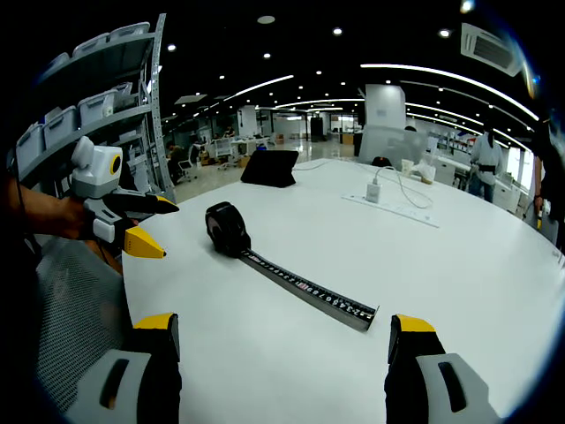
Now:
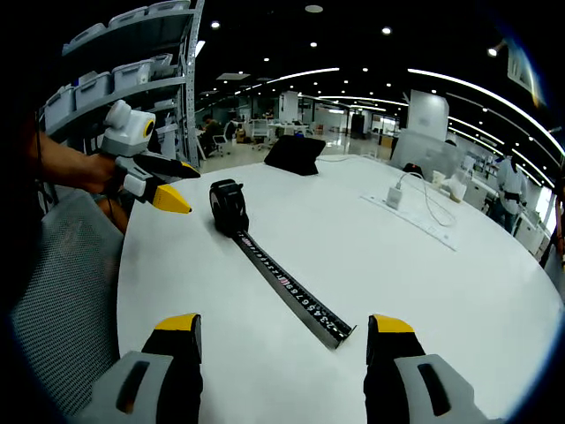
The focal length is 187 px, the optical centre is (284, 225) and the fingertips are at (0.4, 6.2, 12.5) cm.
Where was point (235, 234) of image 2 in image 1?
[240, 254]
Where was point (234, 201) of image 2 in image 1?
[235, 222]
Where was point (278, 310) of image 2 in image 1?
[302, 312]
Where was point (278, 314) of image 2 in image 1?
[302, 316]
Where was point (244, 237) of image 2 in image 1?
[250, 255]
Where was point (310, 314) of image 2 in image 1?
[336, 308]
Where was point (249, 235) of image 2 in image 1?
[254, 252]
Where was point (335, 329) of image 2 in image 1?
[361, 314]
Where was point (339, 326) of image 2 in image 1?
[364, 310]
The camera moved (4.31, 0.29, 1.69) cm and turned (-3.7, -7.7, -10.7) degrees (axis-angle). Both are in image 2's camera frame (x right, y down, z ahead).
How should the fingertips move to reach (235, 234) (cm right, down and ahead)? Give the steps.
In image 1: (240, 254)
Lens distortion: small
Without the rotation = (240, 254) rotated by (3.7, 7.7, 10.7) degrees = (263, 235)
Parallax in x = 263 − 235 = 28 px
Pixels from centre = 263 − 284 = -21 px
Depth = (focal length × move right − pixels from centre × move ahead) / parallax = (187 × 4.31 − (-21) × 1.69) / 28 = (805.97 − (-35.49)) / 28 = 841.46 / 28 = 30.1 cm
Right of the camera ≈ -8.2 cm
Down from the camera ≈ 1.6 cm
Offset = (right, down, depth) − fingertips = (-8.2, 1.6, 30.1) − (0.4, 6.2, 12.5) = (-8.6, -4.6, 17.6) cm
Would the fingertips close on that exact spot? no
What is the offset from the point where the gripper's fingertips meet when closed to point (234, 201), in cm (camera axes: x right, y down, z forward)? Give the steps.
In image 1: (235, 222)
Lens distortion: small
Without the rotation = (235, 222) rotated by (3.7, 7.7, 10.7) degrees = (263, 204)
Parallax in x = 263 − 234 = 29 px
Pixels from centre = 263 − 284 = -21 px
Depth = (focal length × move right − pixels from centre × move ahead) / parallax = (187 × 4.31 − (-21) × 1.69) / 29 = (805.97 − (-35.49)) / 29 = 841.46 / 29 = 29.0 cm
Right of the camera ≈ -8.1 cm
Down from the camera ≈ -3.7 cm
Offset = (right, down, depth) − fingertips = (-8.1, -3.7, 29.0) − (0.4, 6.2, 12.5) = (-8.5, -9.9, 16.5) cm
Would the fingertips close on that exact spot? no
